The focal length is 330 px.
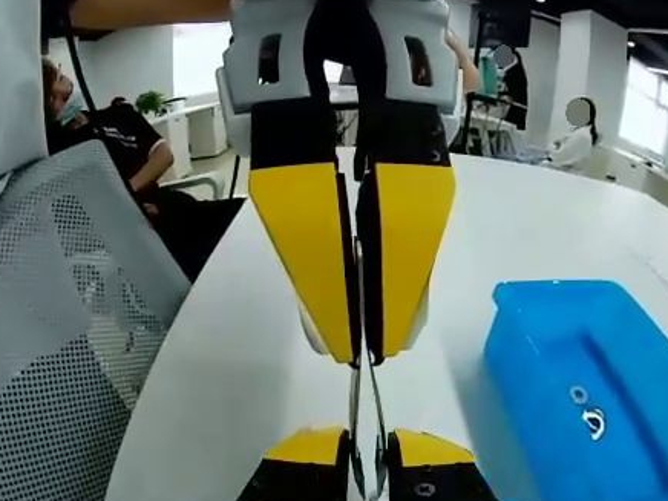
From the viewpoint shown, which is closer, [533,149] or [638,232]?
[638,232]

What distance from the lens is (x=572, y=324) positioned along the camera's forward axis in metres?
0.19

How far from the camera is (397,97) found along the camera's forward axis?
84mm

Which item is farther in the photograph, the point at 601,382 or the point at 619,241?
the point at 619,241

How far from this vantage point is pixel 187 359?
19.6cm

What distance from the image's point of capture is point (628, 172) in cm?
204.4

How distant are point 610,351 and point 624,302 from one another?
1.58 inches

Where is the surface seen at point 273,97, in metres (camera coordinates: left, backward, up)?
(0.017, -0.081, 0.042)

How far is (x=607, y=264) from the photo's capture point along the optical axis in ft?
0.98

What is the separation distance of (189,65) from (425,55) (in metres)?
4.97

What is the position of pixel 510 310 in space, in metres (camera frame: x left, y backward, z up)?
(-0.098, -0.158, -0.032)

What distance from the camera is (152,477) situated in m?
0.12

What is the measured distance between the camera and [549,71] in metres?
3.19

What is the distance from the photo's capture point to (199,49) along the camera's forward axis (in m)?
3.65

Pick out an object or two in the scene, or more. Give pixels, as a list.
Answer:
- thin metal tweezers [354,388]
- mesh chair [17,417]

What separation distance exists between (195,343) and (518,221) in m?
0.41

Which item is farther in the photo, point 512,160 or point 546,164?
point 512,160

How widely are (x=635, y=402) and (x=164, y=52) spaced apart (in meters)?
5.16
